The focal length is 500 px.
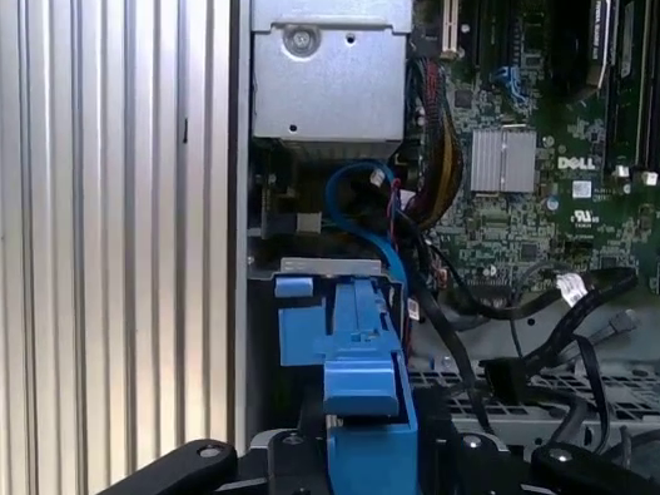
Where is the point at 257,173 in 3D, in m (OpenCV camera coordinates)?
(-0.034, -0.034, 0.232)

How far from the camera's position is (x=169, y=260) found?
0.383 meters

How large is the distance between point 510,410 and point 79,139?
1.176 feet

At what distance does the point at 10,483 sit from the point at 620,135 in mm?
530

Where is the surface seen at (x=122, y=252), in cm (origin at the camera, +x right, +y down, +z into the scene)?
(-16.1, 0.4, 38.2)

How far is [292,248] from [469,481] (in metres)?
0.168

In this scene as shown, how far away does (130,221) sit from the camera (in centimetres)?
38.0

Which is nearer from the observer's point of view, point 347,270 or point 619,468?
point 619,468

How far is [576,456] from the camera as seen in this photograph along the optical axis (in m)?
0.106

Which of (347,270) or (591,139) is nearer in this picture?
(347,270)

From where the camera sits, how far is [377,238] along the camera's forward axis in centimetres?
26.8

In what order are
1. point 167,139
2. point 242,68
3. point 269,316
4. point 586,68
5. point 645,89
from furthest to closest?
point 167,139, point 645,89, point 586,68, point 269,316, point 242,68

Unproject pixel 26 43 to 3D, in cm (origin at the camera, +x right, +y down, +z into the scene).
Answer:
(-22.8, -15.3, 37.1)

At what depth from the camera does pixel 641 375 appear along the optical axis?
360mm

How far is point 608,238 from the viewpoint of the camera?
1.150ft

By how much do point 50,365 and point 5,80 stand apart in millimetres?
221

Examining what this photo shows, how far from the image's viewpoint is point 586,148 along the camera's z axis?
13.61 inches

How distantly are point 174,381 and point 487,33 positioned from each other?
346 mm

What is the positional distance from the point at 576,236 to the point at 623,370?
110mm

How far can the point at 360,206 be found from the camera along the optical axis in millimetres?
286

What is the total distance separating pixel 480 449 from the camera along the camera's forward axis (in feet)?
0.357

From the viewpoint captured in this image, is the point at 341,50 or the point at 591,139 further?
the point at 591,139

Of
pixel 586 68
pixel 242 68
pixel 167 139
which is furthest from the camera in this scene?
pixel 167 139
